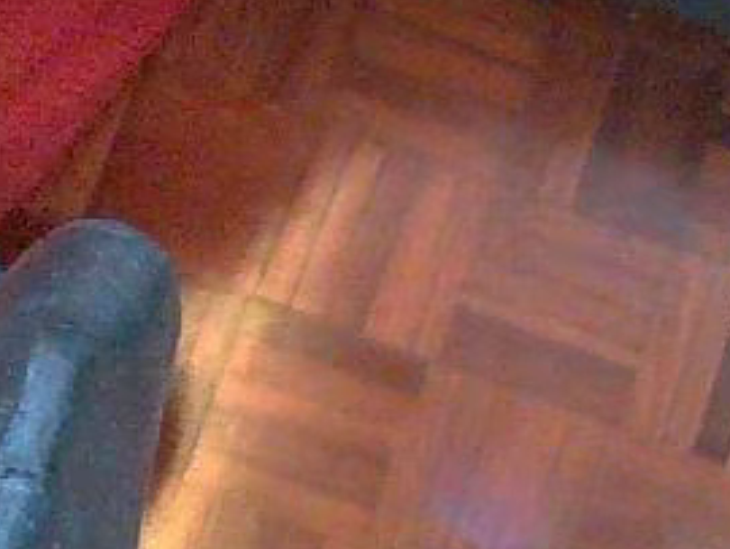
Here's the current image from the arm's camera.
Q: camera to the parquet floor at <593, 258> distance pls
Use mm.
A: About 716 mm from the camera.
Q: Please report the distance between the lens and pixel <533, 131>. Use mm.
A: 727 mm from the camera.
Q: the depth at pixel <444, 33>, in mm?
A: Approximately 737 mm.
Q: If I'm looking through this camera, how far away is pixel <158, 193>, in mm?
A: Close to 730 mm.
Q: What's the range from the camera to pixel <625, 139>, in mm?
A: Roughly 724 mm.
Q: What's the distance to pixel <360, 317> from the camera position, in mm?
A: Around 718 mm.
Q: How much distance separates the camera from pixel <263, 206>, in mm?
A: I'd estimate 727 mm.
